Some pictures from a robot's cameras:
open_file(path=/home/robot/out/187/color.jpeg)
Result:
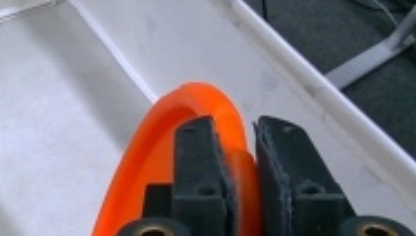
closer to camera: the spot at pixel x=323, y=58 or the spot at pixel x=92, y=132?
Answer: spot at pixel x=92, y=132
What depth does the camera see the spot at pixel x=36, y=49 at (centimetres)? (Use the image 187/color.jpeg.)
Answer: 49.9
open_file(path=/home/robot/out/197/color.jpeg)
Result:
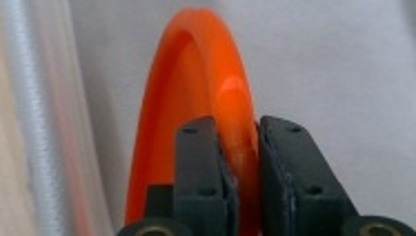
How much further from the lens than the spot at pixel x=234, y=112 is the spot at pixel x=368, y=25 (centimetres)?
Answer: 18.6
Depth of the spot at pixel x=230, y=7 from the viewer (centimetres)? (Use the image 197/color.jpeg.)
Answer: 28.9
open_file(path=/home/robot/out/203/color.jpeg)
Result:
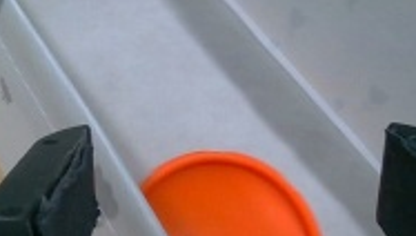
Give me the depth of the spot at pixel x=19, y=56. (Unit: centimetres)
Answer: 18.6
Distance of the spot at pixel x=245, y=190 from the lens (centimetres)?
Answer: 36.4
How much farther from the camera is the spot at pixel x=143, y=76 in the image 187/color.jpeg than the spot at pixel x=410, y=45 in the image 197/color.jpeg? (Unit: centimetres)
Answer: 20.2
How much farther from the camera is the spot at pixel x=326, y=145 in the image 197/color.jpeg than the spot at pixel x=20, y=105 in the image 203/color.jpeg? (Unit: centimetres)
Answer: 9.0
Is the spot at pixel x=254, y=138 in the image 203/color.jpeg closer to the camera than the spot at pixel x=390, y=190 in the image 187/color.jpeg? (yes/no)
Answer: no
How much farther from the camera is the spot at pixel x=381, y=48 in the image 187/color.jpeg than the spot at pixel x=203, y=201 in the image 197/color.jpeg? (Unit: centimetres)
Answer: 157.6
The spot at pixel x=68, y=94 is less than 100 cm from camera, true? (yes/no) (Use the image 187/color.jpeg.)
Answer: yes
